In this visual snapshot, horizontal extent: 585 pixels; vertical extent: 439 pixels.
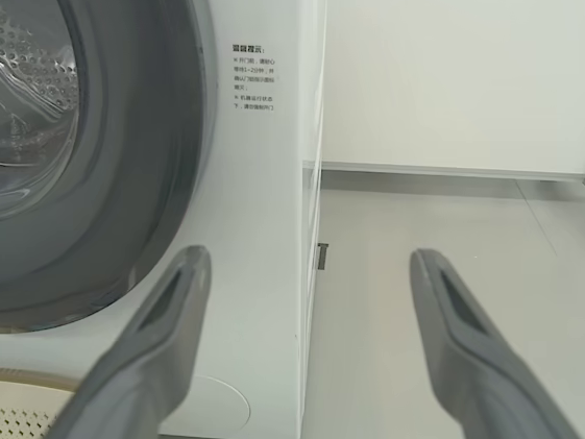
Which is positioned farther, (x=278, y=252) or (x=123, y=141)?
(x=278, y=252)

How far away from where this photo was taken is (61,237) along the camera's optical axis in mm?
358

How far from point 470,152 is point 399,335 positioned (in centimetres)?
44.2

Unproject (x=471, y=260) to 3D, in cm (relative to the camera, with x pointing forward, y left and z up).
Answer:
(89.0, -30.7, -7.0)

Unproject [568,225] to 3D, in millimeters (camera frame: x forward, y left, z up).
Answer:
(981, -524, -12)

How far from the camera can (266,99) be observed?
13.56 inches

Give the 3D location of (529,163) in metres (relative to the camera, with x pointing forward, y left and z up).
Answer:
(1.009, -0.461, 0.110)

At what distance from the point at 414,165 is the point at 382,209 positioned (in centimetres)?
10.7

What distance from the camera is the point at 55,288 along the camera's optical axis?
0.377 m

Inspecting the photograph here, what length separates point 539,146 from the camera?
0.988 meters

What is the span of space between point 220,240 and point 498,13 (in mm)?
714

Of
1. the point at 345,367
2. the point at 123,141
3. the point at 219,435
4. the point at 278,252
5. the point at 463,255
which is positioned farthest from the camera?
the point at 463,255

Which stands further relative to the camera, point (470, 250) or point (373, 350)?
point (470, 250)

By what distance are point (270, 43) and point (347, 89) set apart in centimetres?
65.2

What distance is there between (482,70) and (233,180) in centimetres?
70.5

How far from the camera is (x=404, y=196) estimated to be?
1.081 meters

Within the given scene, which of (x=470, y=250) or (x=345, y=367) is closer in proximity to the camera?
(x=345, y=367)

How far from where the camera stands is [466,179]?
114.0cm

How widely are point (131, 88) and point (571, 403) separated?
628 millimetres

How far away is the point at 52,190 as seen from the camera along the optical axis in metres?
0.351

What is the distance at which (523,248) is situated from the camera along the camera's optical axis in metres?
0.919

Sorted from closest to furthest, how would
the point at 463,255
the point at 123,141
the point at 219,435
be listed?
the point at 123,141, the point at 219,435, the point at 463,255

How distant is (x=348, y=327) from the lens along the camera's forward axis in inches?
29.43
